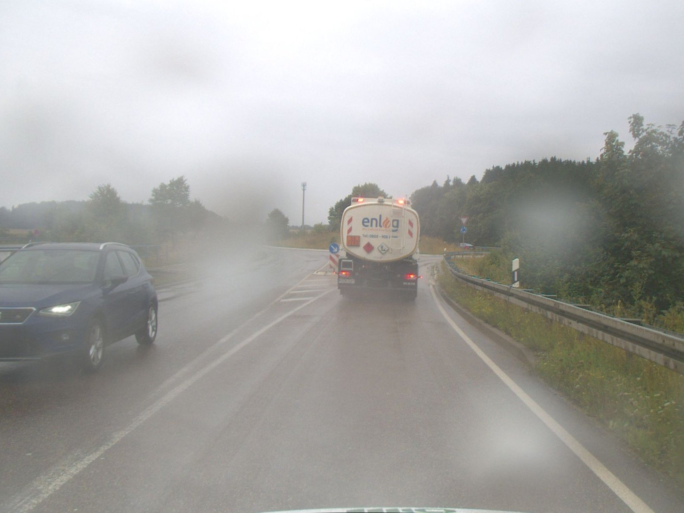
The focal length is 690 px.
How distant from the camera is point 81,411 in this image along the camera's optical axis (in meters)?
8.59

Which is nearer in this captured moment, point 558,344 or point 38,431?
point 38,431

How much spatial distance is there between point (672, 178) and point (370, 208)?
27.2ft

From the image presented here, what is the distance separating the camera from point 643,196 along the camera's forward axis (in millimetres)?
19129

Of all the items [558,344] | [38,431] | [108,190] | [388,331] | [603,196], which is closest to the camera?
[38,431]

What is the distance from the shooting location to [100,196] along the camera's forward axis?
249ft

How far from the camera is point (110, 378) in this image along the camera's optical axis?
852 cm

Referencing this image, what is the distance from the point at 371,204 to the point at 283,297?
146 inches

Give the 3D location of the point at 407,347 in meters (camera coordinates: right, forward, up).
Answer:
(1.93, 20.31, -2.56)

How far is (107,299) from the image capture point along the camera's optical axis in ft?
29.6

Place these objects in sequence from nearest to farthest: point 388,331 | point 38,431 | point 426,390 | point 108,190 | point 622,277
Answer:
point 426,390, point 38,431, point 622,277, point 388,331, point 108,190

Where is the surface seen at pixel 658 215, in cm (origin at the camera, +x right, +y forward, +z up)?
(807, 1736, 101)

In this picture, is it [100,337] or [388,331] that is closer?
[100,337]

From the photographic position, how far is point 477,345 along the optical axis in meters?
11.8

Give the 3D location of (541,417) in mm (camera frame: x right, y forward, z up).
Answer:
(1901, 6532, -1468)

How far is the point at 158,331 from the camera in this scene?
11.5m

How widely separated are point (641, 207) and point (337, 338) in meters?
9.11

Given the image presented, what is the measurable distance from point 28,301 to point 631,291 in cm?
1448

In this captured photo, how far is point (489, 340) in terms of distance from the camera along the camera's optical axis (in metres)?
12.5

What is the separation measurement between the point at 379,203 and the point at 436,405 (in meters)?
13.9

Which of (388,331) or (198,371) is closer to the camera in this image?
(198,371)

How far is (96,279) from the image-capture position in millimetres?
8777

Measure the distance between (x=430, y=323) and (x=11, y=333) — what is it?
13.6 m
